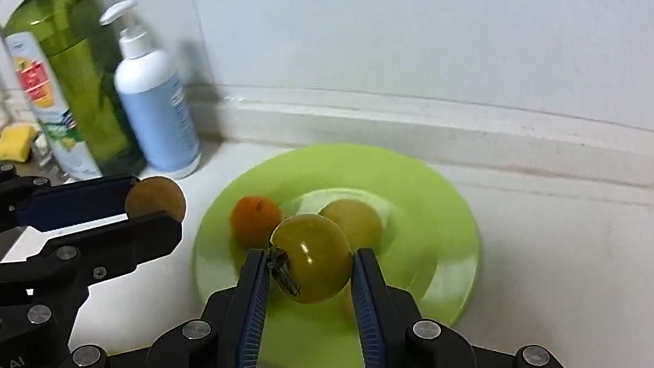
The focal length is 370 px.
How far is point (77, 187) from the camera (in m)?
0.133
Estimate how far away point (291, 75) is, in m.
0.363
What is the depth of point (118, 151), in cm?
35.4
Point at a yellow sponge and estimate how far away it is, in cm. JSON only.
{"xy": [15, 142], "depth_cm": 46.2}
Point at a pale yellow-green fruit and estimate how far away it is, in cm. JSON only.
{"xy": [359, 221], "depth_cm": 25.2}
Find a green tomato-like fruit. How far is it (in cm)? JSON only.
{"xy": [314, 251], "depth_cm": 11.0}
